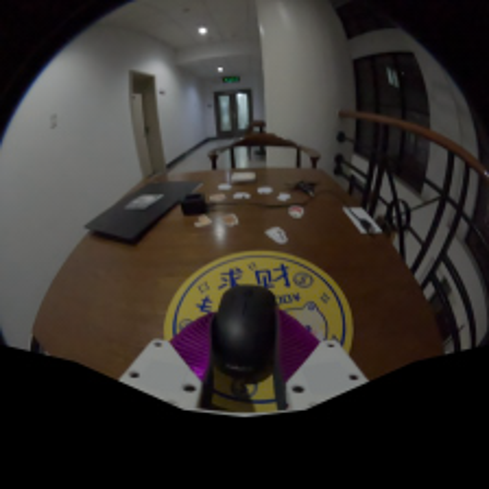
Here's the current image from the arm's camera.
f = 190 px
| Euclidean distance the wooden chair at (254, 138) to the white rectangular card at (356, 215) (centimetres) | 107.7 |
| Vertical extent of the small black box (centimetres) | 3.3 |
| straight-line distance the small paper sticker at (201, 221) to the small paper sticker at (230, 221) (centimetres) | 5.8 |
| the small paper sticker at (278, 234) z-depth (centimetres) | 33.1 |
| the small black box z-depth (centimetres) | 38.8 |
